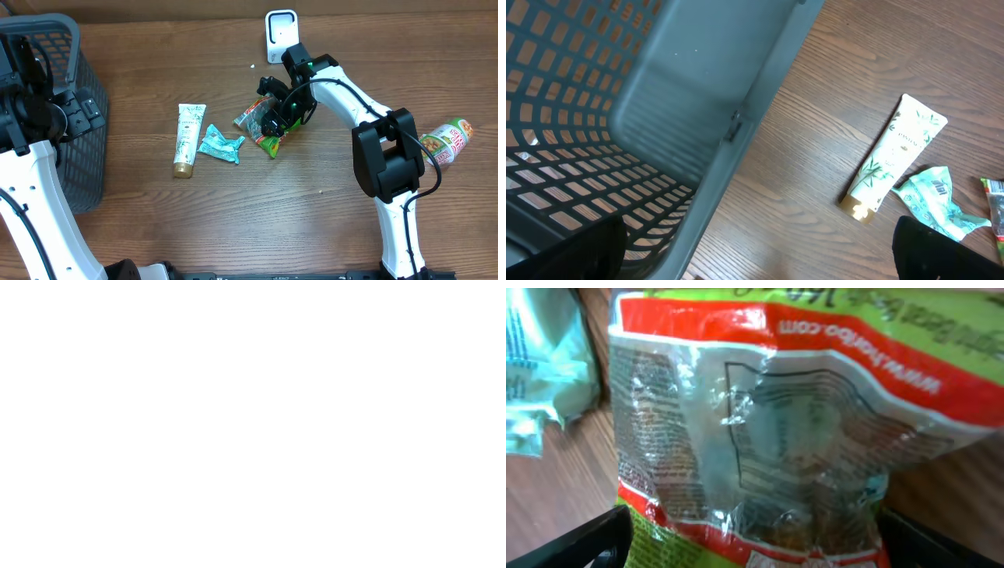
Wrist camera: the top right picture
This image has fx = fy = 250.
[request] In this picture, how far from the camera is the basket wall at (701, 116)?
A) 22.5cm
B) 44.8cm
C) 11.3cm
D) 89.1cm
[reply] B)
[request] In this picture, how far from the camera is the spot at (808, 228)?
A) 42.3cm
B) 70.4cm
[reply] A)
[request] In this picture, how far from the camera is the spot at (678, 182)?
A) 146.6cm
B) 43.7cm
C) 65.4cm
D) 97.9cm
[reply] B)
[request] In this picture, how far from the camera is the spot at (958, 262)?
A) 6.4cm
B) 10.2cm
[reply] A)
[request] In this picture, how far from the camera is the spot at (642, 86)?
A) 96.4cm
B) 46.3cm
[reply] B)
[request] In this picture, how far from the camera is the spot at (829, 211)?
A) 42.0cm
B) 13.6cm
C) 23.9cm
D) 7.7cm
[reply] A)
